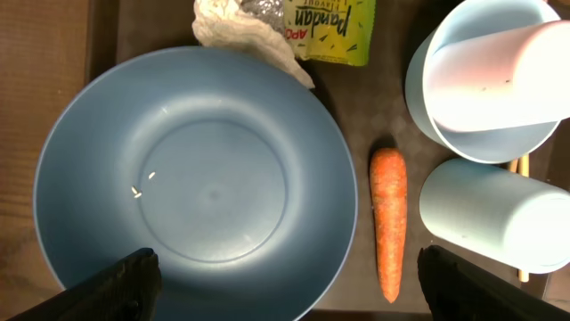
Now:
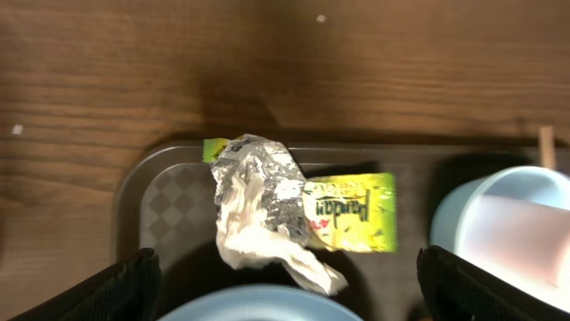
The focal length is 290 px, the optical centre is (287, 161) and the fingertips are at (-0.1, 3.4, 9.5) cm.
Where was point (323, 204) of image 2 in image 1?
[303, 14]
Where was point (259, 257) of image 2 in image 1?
[235, 30]
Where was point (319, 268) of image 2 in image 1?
[289, 51]
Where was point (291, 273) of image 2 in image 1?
[263, 52]
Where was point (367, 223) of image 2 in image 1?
[343, 37]
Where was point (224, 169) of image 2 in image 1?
out of view
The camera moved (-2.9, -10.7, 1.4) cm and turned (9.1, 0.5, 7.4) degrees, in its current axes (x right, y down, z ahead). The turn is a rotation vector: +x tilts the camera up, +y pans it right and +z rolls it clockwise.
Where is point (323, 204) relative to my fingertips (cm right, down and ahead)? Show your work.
In image 1: (303, 14)
Lens distortion: small
Without the rotation = (303, 14) rotated by (-9.1, -0.5, -7.4) degrees = (285, 67)
Shift in y = 67 - 204 = -137 px
Pixels from centre = 67 - 161 = -94 px
Depth = (focal length × move down - pixels from centre × move ahead) / shift = (290 × (-10.7) - (-94) × 1.4) / (-137) = (-3103 - (-131.6)) / (-137) = -2971.4 / (-137) = 21.7 cm
Right of the camera = (x - centre x) × depth / focal length = (323 - 287) × 21.7 / 290 = 2.7 cm
Down from the camera = (y - centre y) × depth / focal length = (204 - 161) × 21.7 / 290 = 3.2 cm
Offset = (right, down, depth) - fingertips = (2.7, 3.2, 21.7) - (-0.1, 3.4, 9.5) = (2.8, -0.2, 12.2) cm
Would the fingertips close on that exact spot? no
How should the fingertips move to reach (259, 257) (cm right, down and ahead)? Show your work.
In image 1: (235, 30)
Lens distortion: small
Without the rotation = (235, 30) rotated by (-9.1, -0.5, -7.4) degrees = (223, 89)
Shift in y = 89 - 257 = -168 px
Pixels from centre = 89 - 161 = -72 px
Depth = (focal length × move down - pixels from centre × move ahead) / shift = (290 × (-10.7) - (-72) × 1.4) / (-168) = (-3103 - (-100.8)) / (-168) = -3002.2 / (-168) = 17.9 cm
Right of the camera = (x - centre x) × depth / focal length = (259 - 287) × 17.9 / 290 = -1.7 cm
Down from the camera = (y - centre y) × depth / focal length = (257 - 161) × 17.9 / 290 = 5.9 cm
Offset = (right, down, depth) - fingertips = (-1.7, 5.9, 17.9) - (-0.1, 3.4, 9.5) = (-1.6, 2.5, 8.4) cm
Would the fingertips close on that exact spot? no
